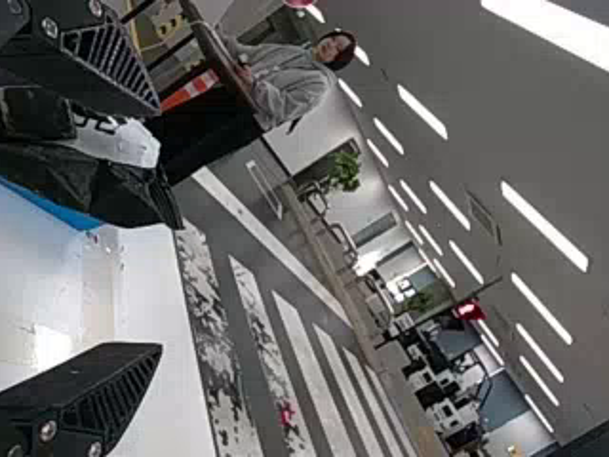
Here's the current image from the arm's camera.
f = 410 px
Operator: how much further back is the spot at pixel (604, 357) compared to the spot at pixel (187, 160)
Give it in meters. Round it. Return JSON.
Robot: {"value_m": 2.7}
Operator: nearer the camera? the spot at pixel (600, 317) or the spot at pixel (590, 158)
Return JSON.
Robot: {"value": "spot at pixel (590, 158)"}
Operator: What distance is the spot at pixel (216, 261) from the camera at (meters)? Round it. Return JSON.
Robot: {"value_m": 3.2}
Operator: Give me the range from the camera to the spot at pixel (214, 254). Give it in meters. Round it. Return JSON.
Robot: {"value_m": 3.2}
Operator: Give me the depth of the spot at pixel (391, 431). Give it in meters. Round it. Return JSON.
Robot: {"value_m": 5.1}
Operator: What's the distance between the spot at pixel (604, 357) and the spot at pixel (590, 158) (meters)? Round it. Return JSON.
Robot: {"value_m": 3.3}
